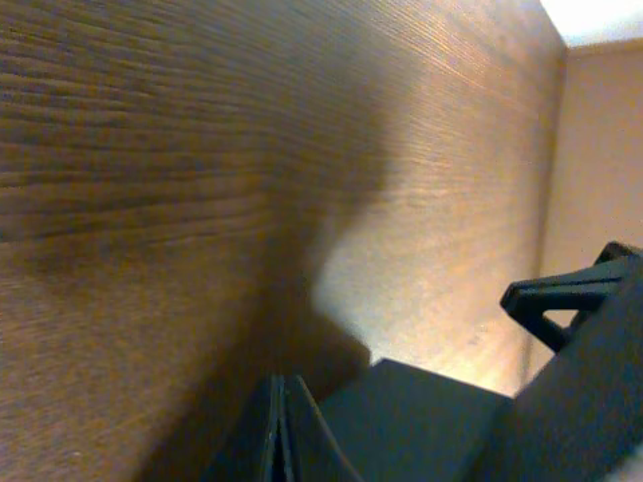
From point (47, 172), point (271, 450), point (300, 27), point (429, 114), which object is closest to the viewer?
point (271, 450)

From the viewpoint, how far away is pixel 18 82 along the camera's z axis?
0.351 ft

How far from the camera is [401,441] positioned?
0.204m

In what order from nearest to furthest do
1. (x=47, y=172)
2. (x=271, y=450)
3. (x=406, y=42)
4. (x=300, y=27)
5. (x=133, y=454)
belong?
(x=271, y=450) → (x=47, y=172) → (x=133, y=454) → (x=300, y=27) → (x=406, y=42)

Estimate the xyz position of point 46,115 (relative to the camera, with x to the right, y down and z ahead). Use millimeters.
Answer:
(-76, -35, 113)

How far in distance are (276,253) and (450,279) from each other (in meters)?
0.253

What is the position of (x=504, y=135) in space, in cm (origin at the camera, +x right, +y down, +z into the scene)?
(20.4, -11.8, 50.9)

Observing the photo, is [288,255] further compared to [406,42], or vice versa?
[406,42]

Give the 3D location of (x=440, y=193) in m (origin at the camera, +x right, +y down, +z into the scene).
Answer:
(0.096, -0.039, 0.365)

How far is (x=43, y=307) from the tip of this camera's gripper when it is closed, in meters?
0.076

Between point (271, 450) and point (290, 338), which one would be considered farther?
point (290, 338)

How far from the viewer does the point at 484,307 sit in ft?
1.723

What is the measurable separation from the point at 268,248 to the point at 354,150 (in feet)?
0.282

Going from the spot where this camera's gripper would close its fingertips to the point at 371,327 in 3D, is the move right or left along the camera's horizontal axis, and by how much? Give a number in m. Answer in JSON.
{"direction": "right", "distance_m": 0.042}

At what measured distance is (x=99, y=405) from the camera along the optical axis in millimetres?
136

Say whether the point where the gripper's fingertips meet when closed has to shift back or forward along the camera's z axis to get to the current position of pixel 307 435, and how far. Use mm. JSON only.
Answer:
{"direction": "back", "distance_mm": 30}

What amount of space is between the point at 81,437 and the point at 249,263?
0.090m

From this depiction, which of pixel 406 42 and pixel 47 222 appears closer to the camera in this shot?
pixel 47 222

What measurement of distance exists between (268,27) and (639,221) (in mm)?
812

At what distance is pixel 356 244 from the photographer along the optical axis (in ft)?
0.862

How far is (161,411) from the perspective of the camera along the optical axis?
15.7cm

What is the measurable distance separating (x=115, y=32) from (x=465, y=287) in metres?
0.403

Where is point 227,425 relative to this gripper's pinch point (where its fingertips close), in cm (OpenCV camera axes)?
(-3.2, 4.7, 9.3)

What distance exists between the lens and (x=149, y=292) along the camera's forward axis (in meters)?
0.148

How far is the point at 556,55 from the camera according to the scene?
716 millimetres

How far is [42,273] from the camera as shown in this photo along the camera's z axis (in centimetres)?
11.7

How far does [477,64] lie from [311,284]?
294mm
